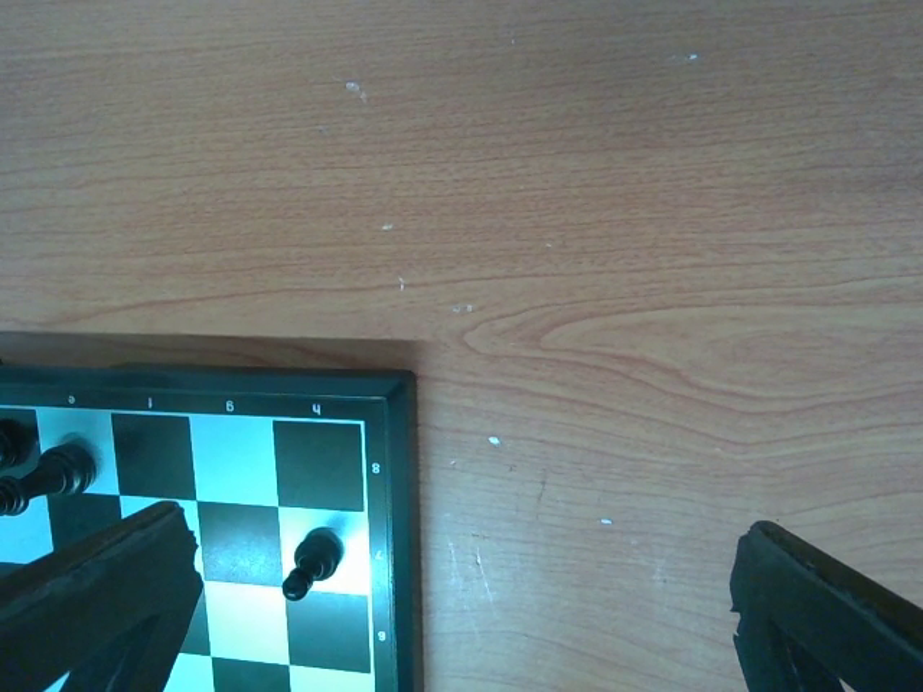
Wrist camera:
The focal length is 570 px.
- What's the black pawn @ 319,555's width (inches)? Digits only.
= 0.5
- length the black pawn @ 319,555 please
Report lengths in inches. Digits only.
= 1.0
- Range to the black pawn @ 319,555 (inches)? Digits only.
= 7.6
